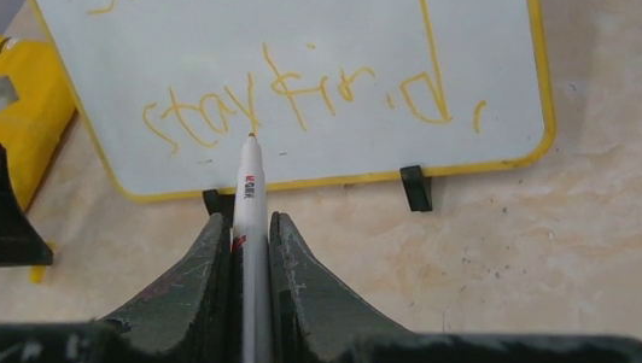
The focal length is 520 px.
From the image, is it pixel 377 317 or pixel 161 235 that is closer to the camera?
pixel 377 317

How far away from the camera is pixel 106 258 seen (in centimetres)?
46.0

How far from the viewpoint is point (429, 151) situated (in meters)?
0.337

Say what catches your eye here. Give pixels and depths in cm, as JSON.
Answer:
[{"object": "white marker", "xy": [249, 179], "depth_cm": 16.9}]

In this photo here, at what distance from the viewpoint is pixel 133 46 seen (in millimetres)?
370

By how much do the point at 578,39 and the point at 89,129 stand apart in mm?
385

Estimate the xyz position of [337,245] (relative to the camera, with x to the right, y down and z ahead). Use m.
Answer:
(0.011, 0.045, 0.381)

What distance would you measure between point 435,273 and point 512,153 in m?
0.089

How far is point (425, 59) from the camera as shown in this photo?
310mm

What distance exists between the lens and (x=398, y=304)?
1.138 feet

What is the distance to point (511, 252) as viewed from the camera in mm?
335

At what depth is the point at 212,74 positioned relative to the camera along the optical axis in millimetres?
361

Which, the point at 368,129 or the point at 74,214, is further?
the point at 74,214

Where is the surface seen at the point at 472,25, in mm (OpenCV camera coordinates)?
(83, -86, 293)

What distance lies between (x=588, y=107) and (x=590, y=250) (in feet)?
0.319

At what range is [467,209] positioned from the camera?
0.356 meters

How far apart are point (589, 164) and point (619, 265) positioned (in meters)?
0.065

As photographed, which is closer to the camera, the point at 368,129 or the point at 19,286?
the point at 368,129
